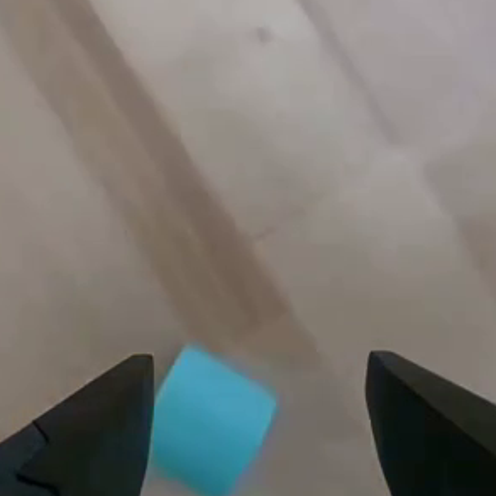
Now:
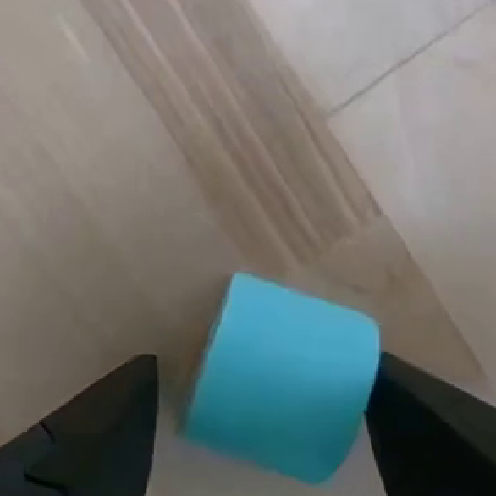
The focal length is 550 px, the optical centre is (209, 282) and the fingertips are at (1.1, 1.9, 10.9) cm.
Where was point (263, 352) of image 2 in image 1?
[195, 399]
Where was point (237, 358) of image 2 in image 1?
[178, 401]
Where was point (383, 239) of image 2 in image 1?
[290, 325]
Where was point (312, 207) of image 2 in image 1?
[239, 299]
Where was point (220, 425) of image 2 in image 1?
[166, 447]
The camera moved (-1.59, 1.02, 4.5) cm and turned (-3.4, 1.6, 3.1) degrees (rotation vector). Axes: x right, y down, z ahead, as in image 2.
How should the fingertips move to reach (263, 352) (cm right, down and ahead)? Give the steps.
Same point in image 1: (195, 399)
Lens distortion: small
Corrected for the turn = (195, 399) rotated by (3.4, -1.6, -3.1) degrees = (185, 366)
Disparity in x = 185 - 263 = -78 px
Pixels from centre = 185 - 209 = -24 px
Depth = (focal length * move right - pixels from centre * move ahead) / disparity = (550 * (-1.59) - (-24) * 4.5) / (-78) = (-874.5 - (-108)) / (-78) = -766.5 / (-78) = 9.8 cm
Right of the camera = (x - centre x) * depth / focal length = (263 - 209) * 9.8 / 550 = 1.0 cm
Down from the camera = (y - centre y) * depth / focal length = (352 - 282) * 9.8 / 550 = 1.2 cm
Offset = (right, down, depth) - fingertips = (1.0, 1.2, 9.8) - (1.1, 1.9, 10.9) = (-0.1, -0.7, -1.1) cm
Would the fingertips close on that exact spot? yes
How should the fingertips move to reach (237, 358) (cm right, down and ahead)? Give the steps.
Same point in image 1: (178, 401)
Lens distortion: small
Corrected for the turn = (178, 401) rotated by (3.4, -1.6, -3.1) degrees = (169, 369)
Disparity in x = 169 - 237 = -68 px
Pixels from centre = 169 - 209 = -40 px
Depth = (focal length * move right - pixels from centre * move ahead) / disparity = (550 * (-1.59) - (-40) * 4.5) / (-68) = (-874.5 - (-180)) / (-68) = -694.5 / (-68) = 10.2 cm
Right of the camera = (x - centre x) * depth / focal length = (237 - 209) * 10.2 / 550 = 0.5 cm
Down from the camera = (y - centre y) * depth / focal length = (358 - 282) * 10.2 / 550 = 1.4 cm
Offset = (right, down, depth) - fingertips = (0.5, 1.4, 10.2) - (1.1, 1.9, 10.9) = (-0.6, -0.5, -0.7) cm
Would the fingertips close on that exact spot? yes
